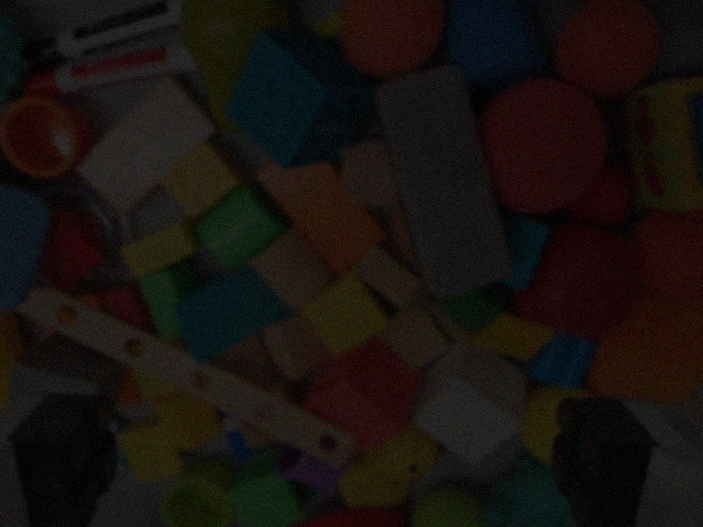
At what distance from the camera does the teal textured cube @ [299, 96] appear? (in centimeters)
About 30.6 cm
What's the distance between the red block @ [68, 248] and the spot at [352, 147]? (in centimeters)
About 20.2 cm
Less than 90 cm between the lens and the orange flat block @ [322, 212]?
Yes
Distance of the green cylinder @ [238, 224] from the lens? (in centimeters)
About 37.1 cm
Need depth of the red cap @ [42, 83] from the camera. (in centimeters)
About 36.6 cm
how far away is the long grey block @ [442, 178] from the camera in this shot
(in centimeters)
About 32.3 cm
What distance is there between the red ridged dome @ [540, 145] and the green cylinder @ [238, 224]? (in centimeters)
About 19.6 cm
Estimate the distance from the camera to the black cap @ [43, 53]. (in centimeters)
About 36.2 cm
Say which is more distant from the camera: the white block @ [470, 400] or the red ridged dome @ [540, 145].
The white block
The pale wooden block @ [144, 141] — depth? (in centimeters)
About 37.1 cm
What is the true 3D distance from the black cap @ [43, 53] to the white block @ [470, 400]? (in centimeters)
About 36.2 cm
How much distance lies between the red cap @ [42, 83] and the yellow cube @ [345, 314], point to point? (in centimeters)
About 25.0 cm
